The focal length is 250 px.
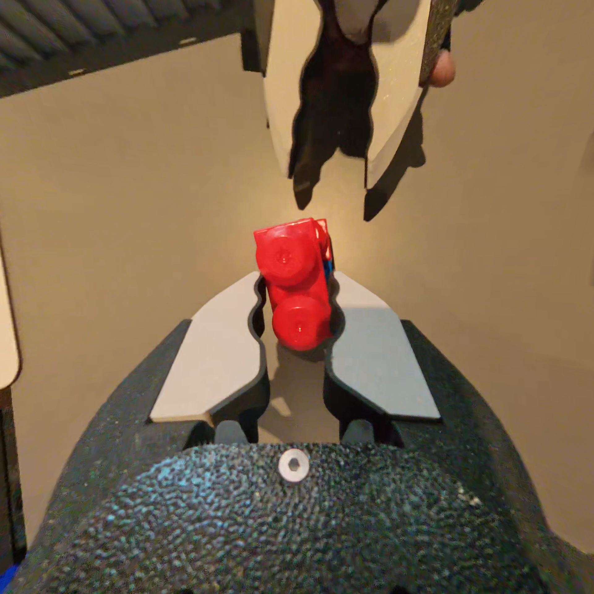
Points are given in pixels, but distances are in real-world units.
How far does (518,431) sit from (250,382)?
0.831 ft

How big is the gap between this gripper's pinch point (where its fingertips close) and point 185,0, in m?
0.288

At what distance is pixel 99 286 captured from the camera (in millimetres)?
257

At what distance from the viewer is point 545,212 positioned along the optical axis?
19.8cm

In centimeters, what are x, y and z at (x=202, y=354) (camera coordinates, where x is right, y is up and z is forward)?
(-3.0, -1.8, 7.8)

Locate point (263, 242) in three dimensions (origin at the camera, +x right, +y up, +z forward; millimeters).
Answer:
(-15, 24, 110)

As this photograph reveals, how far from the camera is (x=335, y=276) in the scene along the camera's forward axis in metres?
0.117

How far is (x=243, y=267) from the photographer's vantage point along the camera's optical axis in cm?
23.5

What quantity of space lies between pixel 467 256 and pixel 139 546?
247mm

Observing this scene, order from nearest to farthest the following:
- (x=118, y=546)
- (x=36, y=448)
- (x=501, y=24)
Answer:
(x=118, y=546) < (x=501, y=24) < (x=36, y=448)

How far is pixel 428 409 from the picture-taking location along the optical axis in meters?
0.063

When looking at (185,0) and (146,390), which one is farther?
(185,0)

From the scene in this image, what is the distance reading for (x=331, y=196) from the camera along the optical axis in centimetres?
22.1

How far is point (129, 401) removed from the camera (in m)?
0.064

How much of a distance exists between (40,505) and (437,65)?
1.716 feet

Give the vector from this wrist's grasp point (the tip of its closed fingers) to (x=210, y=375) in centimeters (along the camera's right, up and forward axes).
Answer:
(-2.4, -3.4, -7.1)

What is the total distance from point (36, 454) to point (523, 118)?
0.567 m

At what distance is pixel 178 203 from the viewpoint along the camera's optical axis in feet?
0.795

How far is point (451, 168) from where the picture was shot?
20.7 centimetres

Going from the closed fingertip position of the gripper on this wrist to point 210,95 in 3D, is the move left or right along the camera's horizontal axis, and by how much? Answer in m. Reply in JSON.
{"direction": "left", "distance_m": 0.081}

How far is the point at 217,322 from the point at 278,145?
136 mm

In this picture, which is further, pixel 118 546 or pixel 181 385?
pixel 181 385

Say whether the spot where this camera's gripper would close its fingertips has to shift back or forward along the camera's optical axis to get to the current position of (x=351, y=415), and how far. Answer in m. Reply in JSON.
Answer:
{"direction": "back", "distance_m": 0.074}

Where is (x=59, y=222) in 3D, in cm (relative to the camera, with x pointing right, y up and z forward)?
(-24.8, 7.8, 26.1)

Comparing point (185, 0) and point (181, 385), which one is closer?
point (181, 385)

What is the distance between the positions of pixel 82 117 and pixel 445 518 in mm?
391

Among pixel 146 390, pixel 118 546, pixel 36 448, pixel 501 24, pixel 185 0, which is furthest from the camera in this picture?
pixel 36 448
